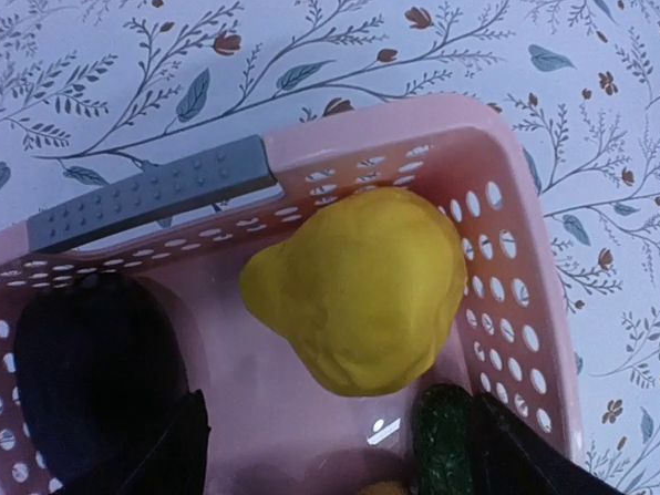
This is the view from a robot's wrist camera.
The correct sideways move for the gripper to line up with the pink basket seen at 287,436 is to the left.
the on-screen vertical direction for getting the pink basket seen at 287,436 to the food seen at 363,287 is up
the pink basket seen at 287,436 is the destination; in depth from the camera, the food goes farther
